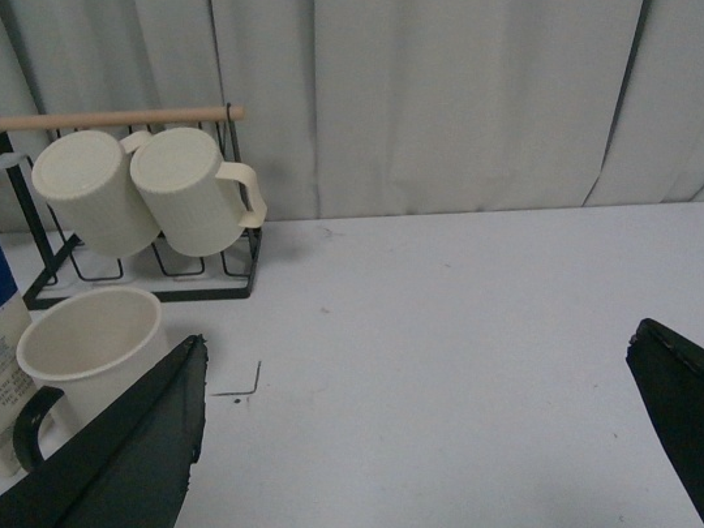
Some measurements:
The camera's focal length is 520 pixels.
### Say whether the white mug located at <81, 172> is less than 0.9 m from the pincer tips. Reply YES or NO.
YES

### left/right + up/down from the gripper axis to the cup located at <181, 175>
0.150 m to the left, 0.109 m down

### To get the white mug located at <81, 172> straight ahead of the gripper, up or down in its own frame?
down

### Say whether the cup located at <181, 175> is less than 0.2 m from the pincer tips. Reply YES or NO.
NO

